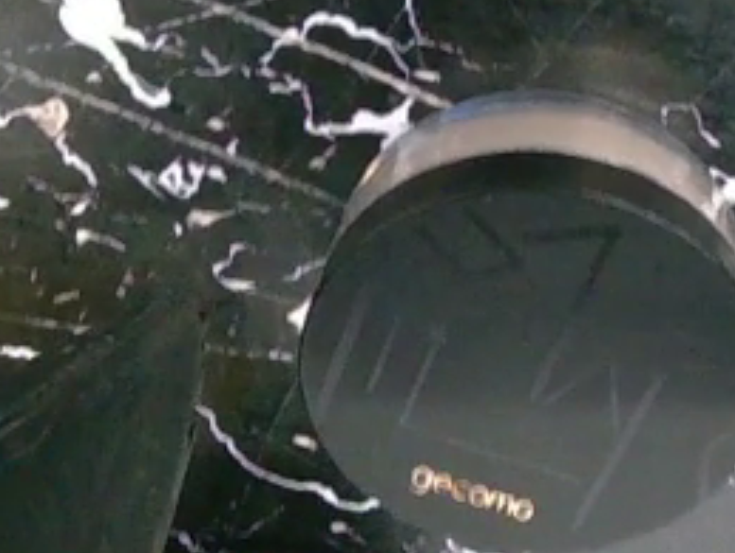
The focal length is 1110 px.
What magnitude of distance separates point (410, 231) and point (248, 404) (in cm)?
6.8

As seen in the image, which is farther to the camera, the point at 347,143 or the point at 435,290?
the point at 347,143

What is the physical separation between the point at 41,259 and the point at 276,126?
0.155 feet

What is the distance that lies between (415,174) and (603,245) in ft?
0.085

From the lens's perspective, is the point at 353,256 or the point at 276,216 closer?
the point at 353,256

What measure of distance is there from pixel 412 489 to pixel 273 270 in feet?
0.135

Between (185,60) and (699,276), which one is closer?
(699,276)

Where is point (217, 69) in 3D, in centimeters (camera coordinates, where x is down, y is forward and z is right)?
(-3.0, 15.9, -2.1)

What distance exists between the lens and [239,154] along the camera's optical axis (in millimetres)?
167

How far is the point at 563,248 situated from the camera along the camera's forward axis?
5.26 inches

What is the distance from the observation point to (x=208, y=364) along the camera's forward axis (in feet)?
0.624

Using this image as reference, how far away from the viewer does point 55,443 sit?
0.110 metres

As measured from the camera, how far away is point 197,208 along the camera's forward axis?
0.569ft

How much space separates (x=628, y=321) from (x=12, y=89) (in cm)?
9.5

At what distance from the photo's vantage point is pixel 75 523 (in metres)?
0.116

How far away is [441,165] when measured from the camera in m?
0.138

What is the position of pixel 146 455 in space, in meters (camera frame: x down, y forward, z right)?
(0.020, 0.135, -0.025)

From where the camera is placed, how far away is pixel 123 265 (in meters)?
0.182

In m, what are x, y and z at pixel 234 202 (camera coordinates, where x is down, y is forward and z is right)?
(-0.011, 0.172, -0.020)

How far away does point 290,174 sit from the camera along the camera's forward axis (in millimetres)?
167
